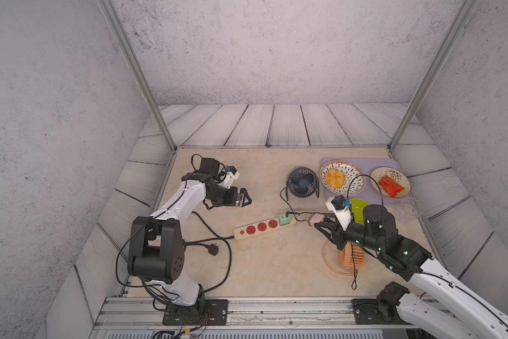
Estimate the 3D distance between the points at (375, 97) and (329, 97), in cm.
21.0
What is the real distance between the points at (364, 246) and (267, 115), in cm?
73.0
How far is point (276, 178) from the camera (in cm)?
109.8
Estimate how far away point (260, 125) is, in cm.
116.7
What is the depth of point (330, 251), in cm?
87.6
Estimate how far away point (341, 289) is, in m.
0.80
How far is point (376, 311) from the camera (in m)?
0.74
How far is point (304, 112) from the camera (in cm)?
111.3
